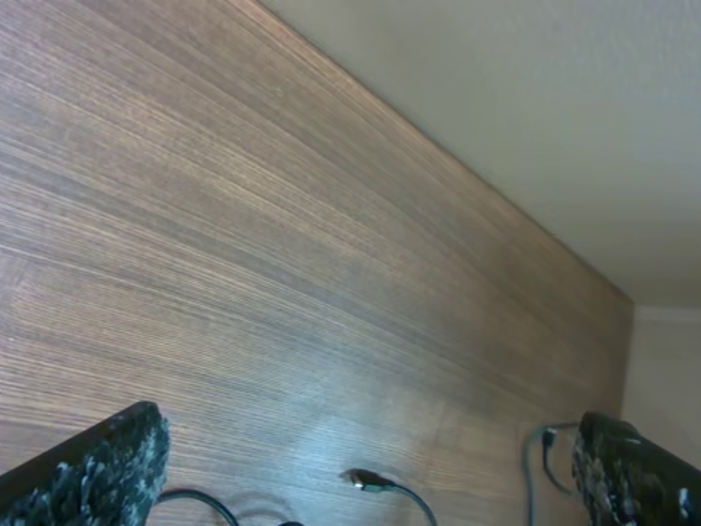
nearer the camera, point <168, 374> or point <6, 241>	point <6, 241>
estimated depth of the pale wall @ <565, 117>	46.7 cm
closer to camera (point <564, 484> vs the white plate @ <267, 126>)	not in frame
